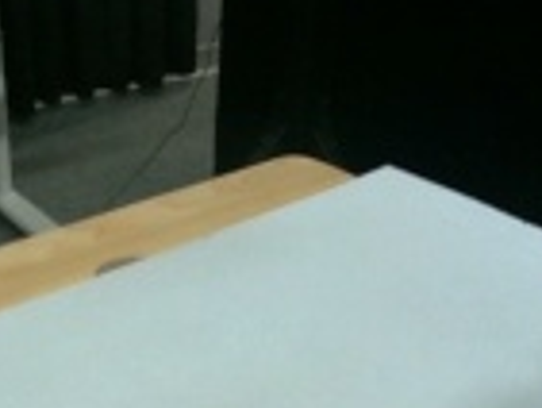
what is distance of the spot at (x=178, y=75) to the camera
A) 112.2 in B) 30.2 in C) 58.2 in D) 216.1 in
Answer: A
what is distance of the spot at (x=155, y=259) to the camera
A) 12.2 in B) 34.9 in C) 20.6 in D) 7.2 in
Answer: C
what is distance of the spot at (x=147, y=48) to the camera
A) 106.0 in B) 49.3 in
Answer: A
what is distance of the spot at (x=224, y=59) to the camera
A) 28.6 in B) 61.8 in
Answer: B
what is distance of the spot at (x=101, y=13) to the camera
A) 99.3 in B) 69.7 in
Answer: A
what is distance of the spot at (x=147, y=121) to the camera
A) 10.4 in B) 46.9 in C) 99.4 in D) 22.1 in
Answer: C
